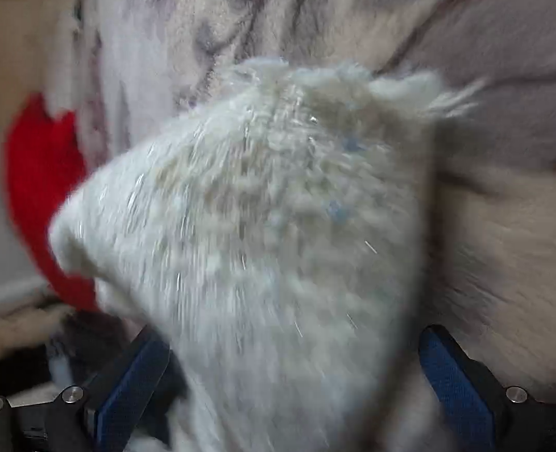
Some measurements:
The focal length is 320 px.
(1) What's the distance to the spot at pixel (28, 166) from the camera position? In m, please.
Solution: About 1.015m.
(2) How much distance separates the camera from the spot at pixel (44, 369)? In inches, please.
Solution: Around 65.2in.
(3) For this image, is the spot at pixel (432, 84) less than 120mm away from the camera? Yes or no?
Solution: Yes.
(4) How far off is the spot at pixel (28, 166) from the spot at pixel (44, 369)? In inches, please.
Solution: The distance is about 61.6in.
